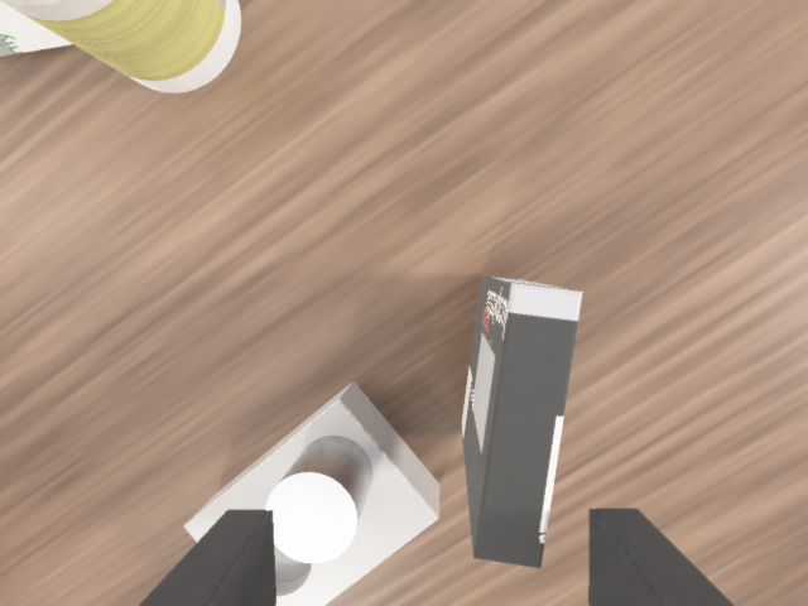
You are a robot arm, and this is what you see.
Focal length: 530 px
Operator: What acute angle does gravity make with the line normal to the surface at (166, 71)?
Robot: ~90 deg
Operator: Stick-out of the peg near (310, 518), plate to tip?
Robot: ~3 cm
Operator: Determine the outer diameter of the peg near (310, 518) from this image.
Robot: ~3 cm
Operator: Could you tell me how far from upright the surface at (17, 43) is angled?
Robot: ~30 deg
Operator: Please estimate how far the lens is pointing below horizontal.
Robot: ~84 deg
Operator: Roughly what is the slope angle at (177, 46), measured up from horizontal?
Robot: ~90 deg
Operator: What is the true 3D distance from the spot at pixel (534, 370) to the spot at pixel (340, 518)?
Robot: ~8 cm
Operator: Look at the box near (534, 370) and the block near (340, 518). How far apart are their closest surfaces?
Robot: ~2 cm
